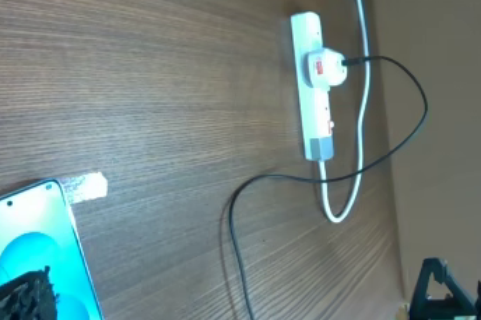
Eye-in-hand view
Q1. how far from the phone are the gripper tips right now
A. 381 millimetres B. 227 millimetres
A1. B

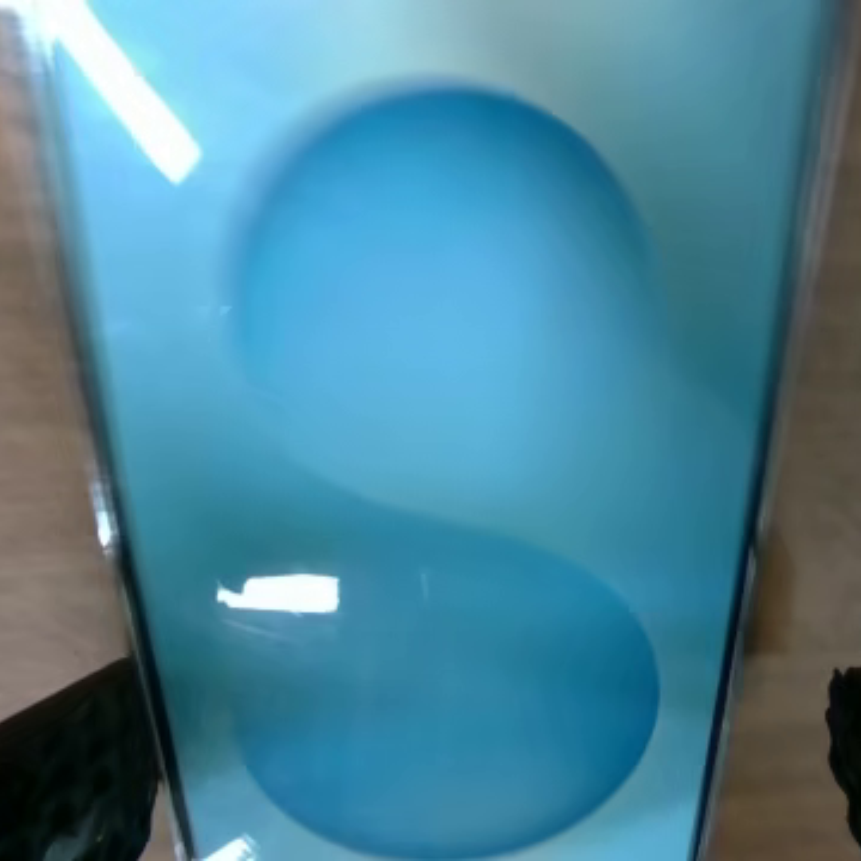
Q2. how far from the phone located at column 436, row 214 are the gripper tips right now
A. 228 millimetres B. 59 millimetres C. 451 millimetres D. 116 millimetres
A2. B

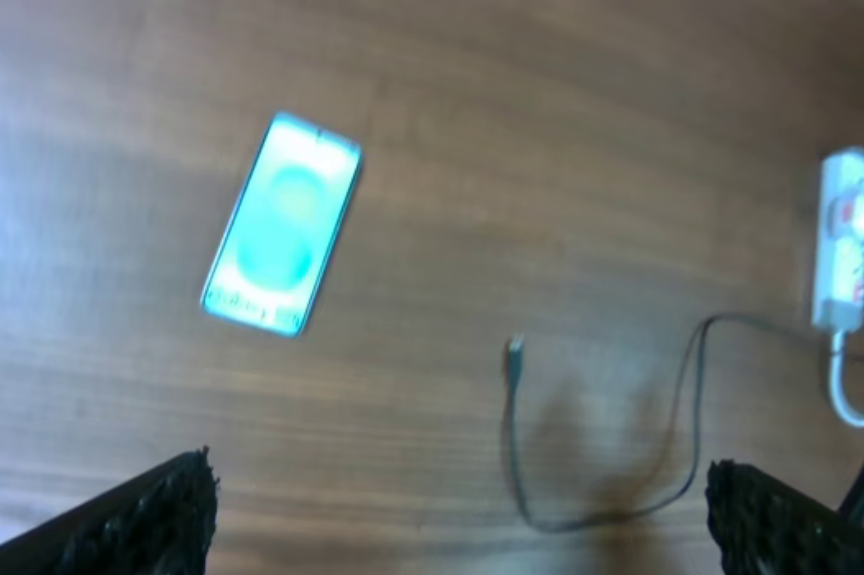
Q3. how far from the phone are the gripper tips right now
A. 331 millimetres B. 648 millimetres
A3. A

